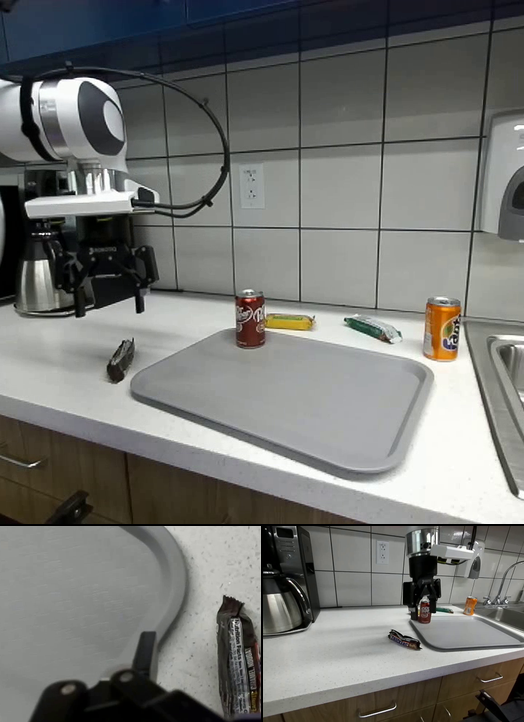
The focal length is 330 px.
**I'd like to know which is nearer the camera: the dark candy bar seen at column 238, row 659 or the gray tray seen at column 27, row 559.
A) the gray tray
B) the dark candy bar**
B)

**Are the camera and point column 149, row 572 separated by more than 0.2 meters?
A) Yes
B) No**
A)

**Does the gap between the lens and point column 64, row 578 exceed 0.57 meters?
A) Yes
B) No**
B)

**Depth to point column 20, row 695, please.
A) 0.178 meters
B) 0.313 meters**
B)

